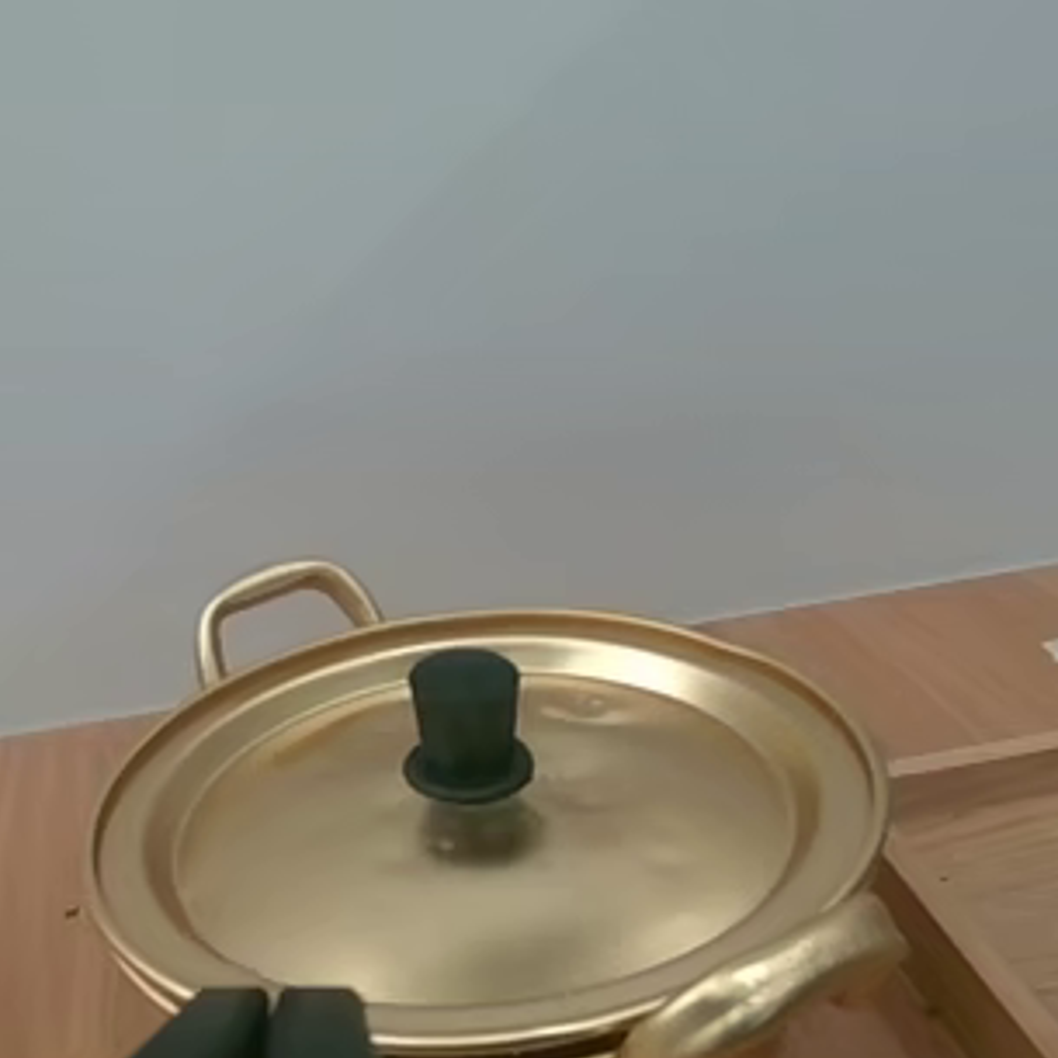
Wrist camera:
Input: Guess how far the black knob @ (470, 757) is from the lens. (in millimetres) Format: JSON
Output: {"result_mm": 284}
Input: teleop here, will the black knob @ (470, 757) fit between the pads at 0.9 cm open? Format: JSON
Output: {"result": false}
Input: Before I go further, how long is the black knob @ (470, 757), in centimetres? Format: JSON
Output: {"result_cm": 3.2}
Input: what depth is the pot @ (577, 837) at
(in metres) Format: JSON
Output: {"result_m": 0.274}
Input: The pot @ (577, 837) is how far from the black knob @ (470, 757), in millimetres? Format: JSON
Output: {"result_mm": 28}
